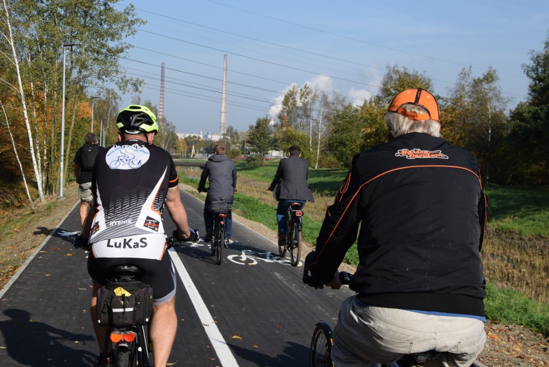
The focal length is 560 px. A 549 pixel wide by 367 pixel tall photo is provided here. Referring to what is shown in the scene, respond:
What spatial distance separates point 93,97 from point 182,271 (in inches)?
1027

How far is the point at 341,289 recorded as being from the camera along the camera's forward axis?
8227 millimetres

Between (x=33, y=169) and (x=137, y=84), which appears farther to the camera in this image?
(x=33, y=169)

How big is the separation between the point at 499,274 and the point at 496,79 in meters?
47.7

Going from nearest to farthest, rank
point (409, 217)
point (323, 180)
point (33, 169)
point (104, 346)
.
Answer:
1. point (409, 217)
2. point (104, 346)
3. point (33, 169)
4. point (323, 180)

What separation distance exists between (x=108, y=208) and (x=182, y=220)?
0.73m

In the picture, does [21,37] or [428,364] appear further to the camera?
[21,37]

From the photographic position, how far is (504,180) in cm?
4984

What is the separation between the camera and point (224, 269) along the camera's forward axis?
9312 mm

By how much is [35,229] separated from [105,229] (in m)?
11.3

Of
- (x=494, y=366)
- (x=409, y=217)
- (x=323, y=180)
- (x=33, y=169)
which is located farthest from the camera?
(x=323, y=180)

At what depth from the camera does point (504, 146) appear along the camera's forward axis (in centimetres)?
4747

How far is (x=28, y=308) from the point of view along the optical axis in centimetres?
630

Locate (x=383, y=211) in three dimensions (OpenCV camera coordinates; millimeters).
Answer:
(463, 121, 2383)

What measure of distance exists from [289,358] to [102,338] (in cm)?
214

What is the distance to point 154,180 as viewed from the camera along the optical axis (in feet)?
10.8

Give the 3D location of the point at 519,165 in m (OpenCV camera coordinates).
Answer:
(20.14, -1.48, 45.88)

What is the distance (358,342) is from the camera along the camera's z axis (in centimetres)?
244

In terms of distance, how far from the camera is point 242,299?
727cm

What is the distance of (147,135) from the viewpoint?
3.63 meters

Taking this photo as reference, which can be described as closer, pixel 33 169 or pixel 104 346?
pixel 104 346

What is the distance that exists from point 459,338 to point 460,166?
0.73 meters

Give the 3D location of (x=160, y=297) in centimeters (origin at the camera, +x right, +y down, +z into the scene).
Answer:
(-68, 68, 332)
